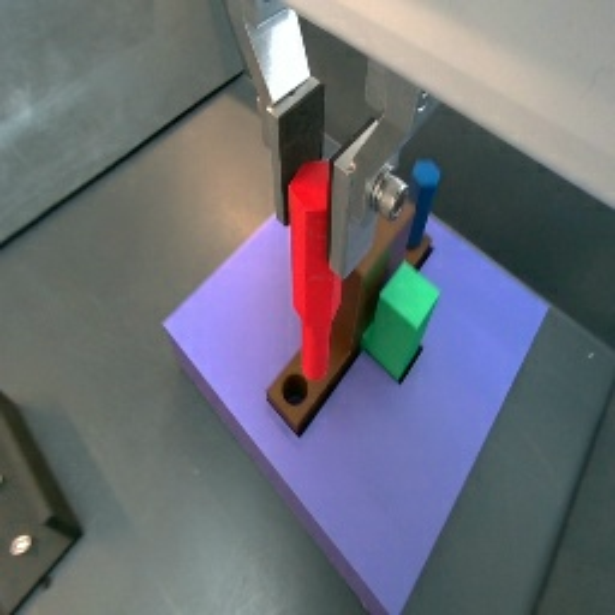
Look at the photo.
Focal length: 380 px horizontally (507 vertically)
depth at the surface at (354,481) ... 253mm
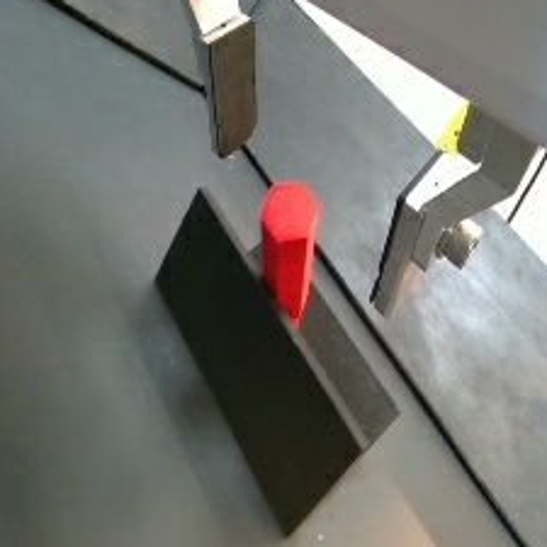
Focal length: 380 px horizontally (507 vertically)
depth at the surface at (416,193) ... 136mm
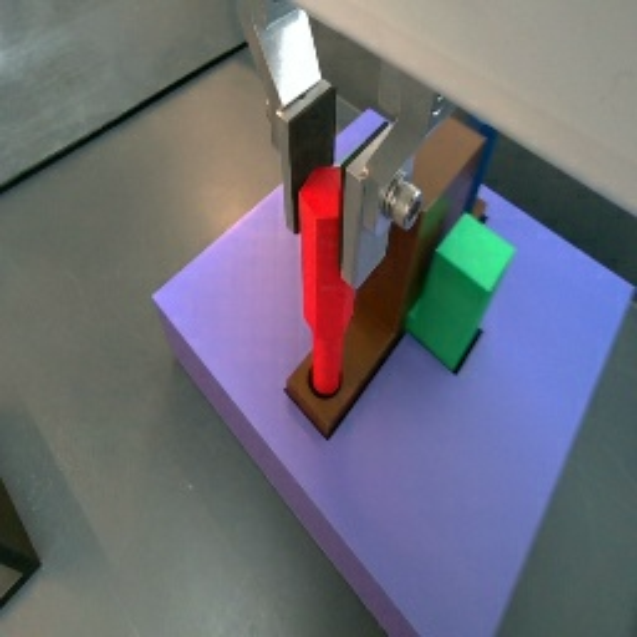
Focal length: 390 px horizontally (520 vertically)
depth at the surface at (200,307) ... 245mm
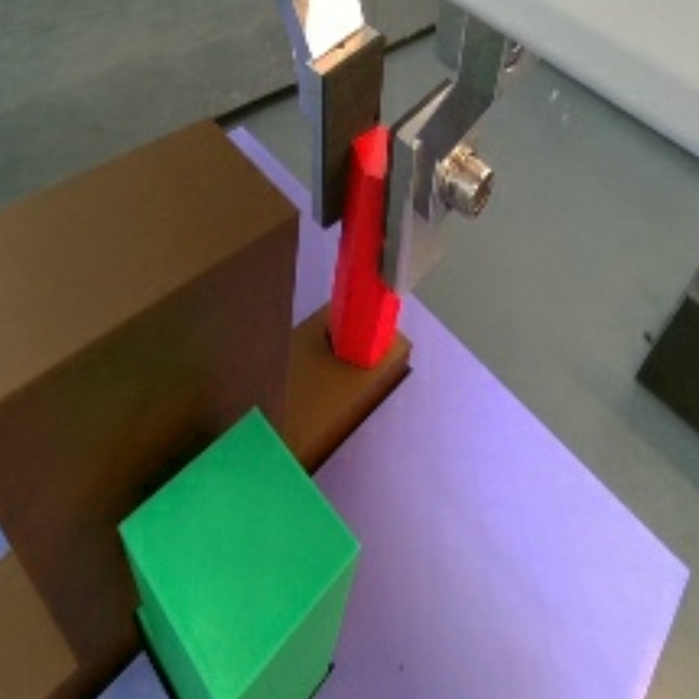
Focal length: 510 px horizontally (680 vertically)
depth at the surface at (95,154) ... 291mm
